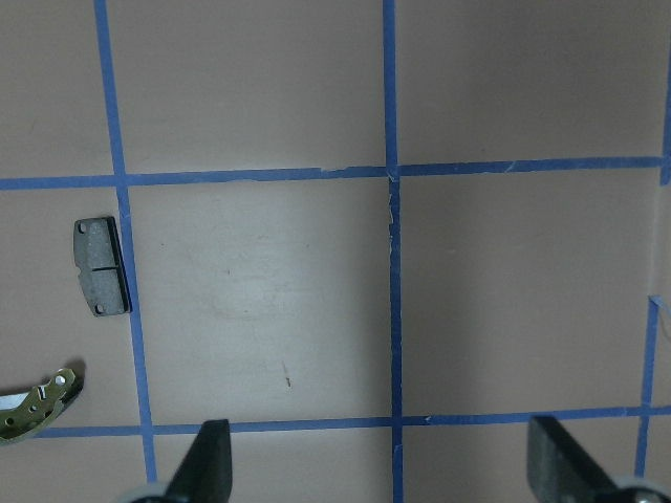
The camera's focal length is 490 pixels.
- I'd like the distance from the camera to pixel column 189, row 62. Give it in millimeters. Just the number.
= 412
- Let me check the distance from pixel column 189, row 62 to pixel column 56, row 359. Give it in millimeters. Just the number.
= 301
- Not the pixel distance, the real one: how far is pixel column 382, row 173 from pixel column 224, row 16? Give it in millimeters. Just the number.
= 186
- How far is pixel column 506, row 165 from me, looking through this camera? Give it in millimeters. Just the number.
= 429
